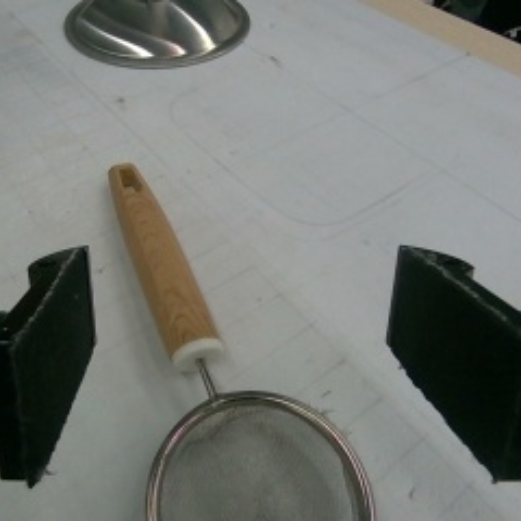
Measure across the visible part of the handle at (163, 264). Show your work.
Actual size ~ 2.2 cm
Edge pixels: (136, 275), (183, 257)
Size in the image = sqrt((183 - 136)**2 + (275 - 257)**2) = 50 px
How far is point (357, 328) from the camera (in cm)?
19.7
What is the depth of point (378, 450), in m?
0.165
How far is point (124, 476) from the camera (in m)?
0.161
